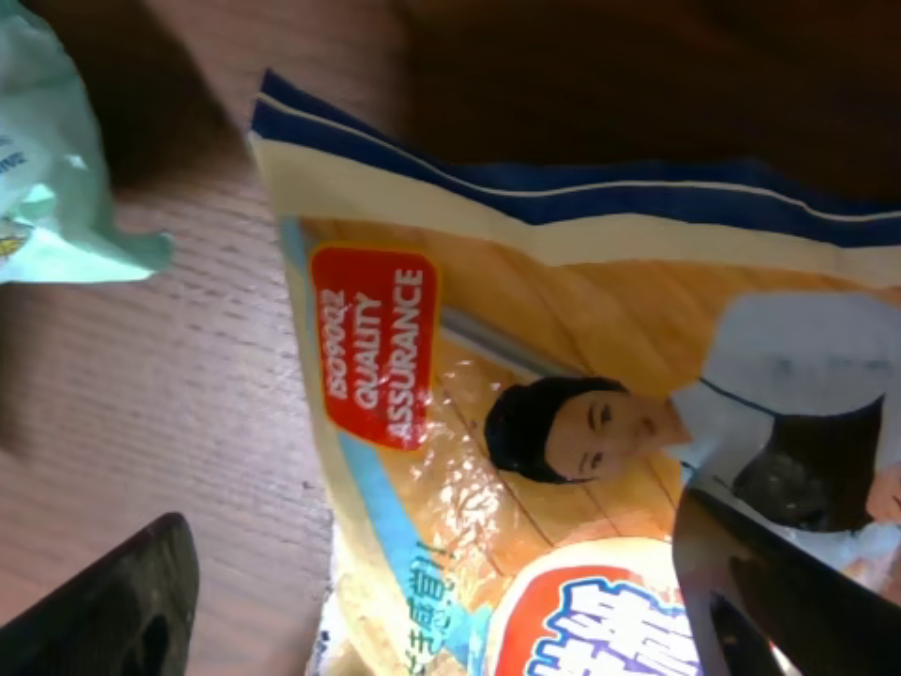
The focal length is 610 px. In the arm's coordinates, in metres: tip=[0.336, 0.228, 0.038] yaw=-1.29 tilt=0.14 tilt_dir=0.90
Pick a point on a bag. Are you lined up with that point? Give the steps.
Bag: pixel (601, 335)
Spot straight below the gripper: (417, 559)
Gap right in the picture ~ 0.025 m
Gap up in the picture ~ 0.036 m
Picture right, in the arm's axes = (cos(yaw), sin(yaw)) = (cos(-1.29), sin(-1.29)) = (0.277, -0.961)
Picture up, in the arm's axes = (-sin(yaw), cos(yaw)) = (0.961, 0.277)
Move = gap right * picture right + gap up * picture up = 0.025 * (0.277, -0.961) + 0.036 * (0.961, 0.277) = (0.042, -0.014) m
New position = tip + move = (0.336, 0.228) + (0.042, -0.014) = (0.378, 0.214) m
Length of the move = sqrt(0.042**2 + (-0.014)**2) = 0.044 m
Lined up (within 0.02 m)? 0.044 >= 0.02, so no
